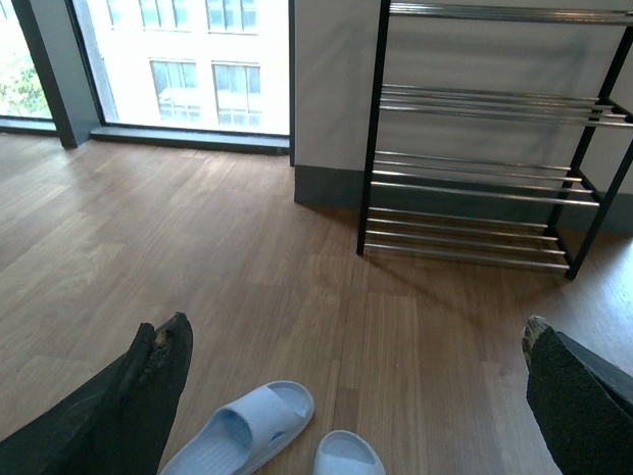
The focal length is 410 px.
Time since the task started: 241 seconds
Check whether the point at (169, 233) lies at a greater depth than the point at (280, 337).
Yes
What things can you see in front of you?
Slippers, a metal rack, windows and a wooden floor
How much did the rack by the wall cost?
I can't tell from the photo
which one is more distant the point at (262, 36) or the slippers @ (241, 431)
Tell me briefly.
For the point at (262, 36) versus the slippers @ (241, 431), the deeper object is the point at (262, 36).
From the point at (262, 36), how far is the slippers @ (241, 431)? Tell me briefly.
The distance of the point at (262, 36) from the slippers @ (241, 431) is about 1.469 meters.
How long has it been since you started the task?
It has been 241 seconds since I started the task.
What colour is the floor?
Brown
